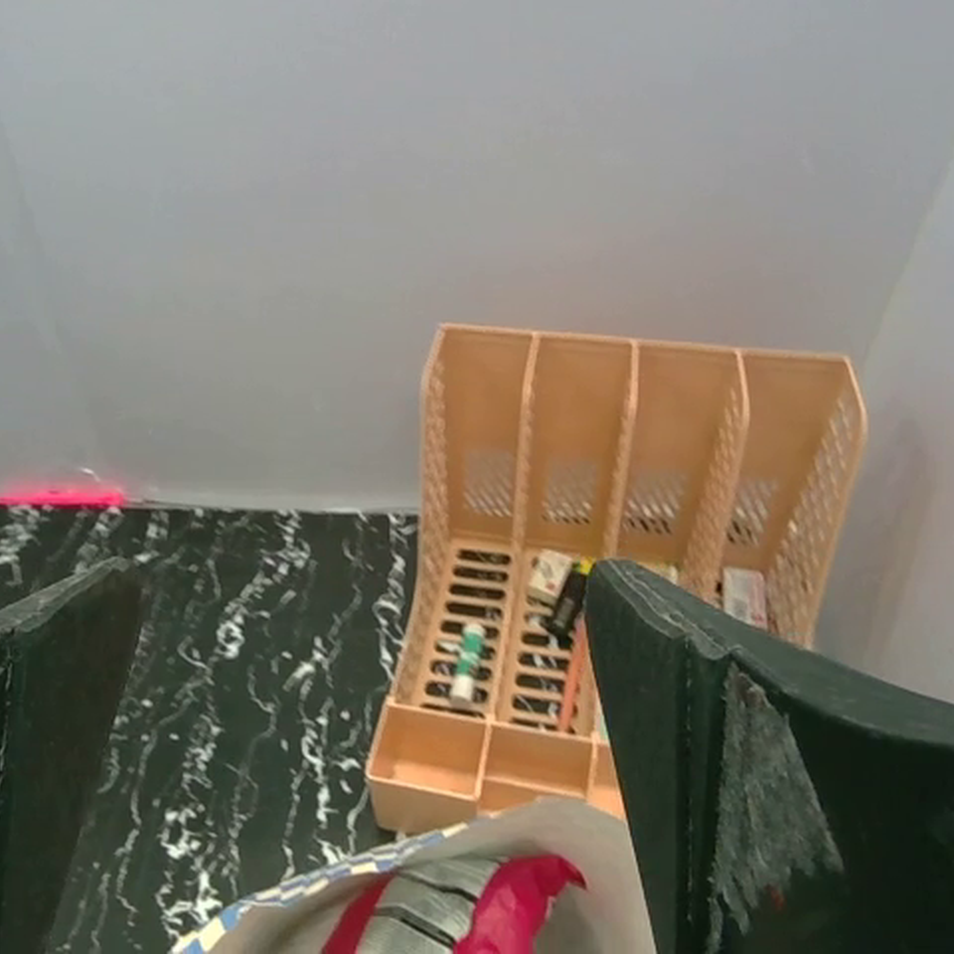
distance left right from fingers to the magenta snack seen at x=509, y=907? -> 6.2 cm to the right
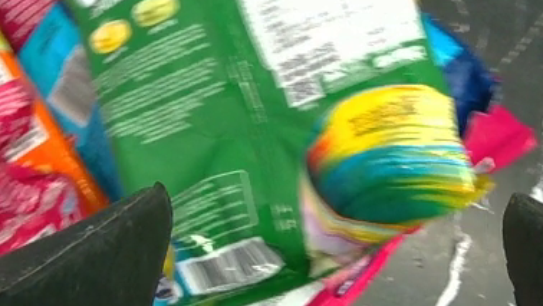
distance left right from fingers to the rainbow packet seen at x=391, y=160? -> 1.8 cm to the right
